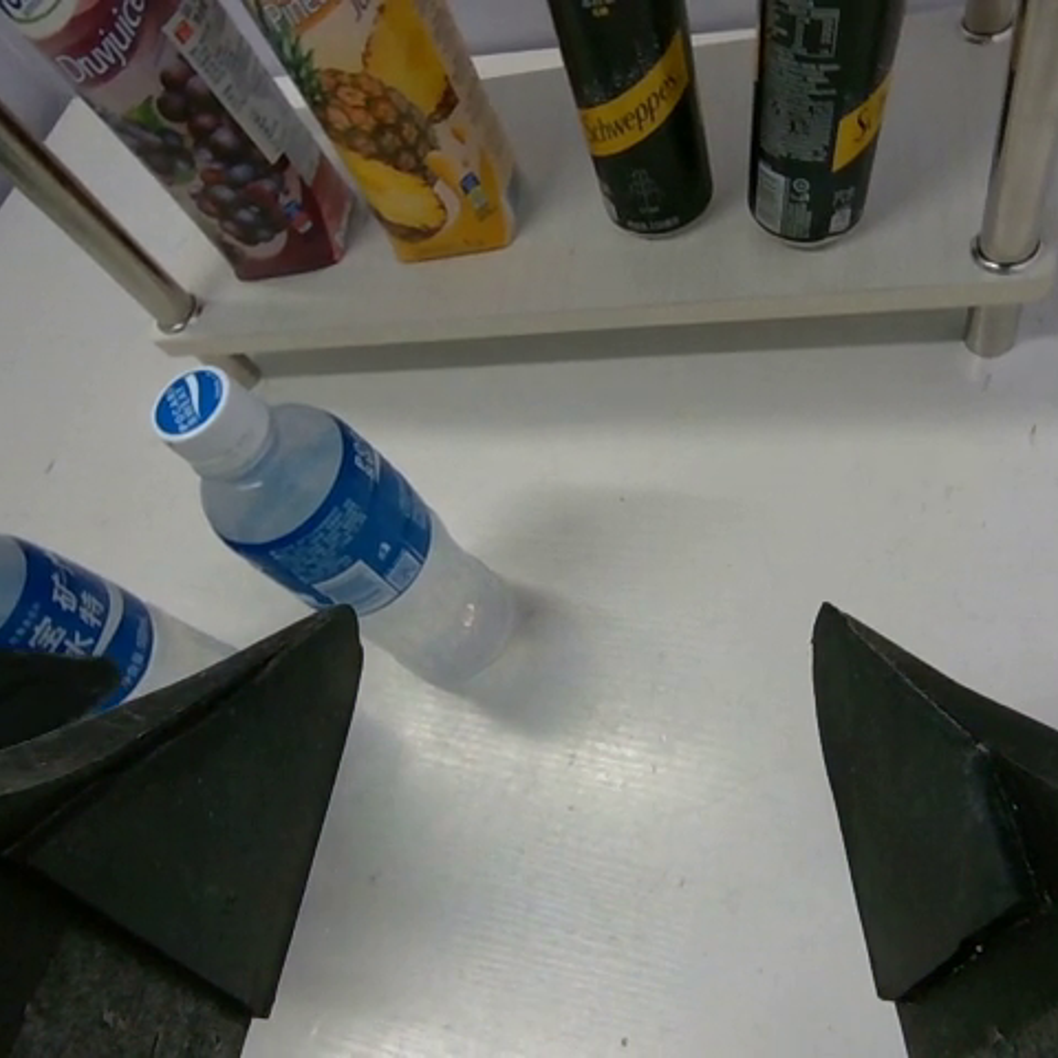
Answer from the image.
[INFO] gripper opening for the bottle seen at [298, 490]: 6.0 centimeters
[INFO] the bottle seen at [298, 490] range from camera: 29.9 centimeters
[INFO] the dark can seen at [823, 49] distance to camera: 32.4 centimeters
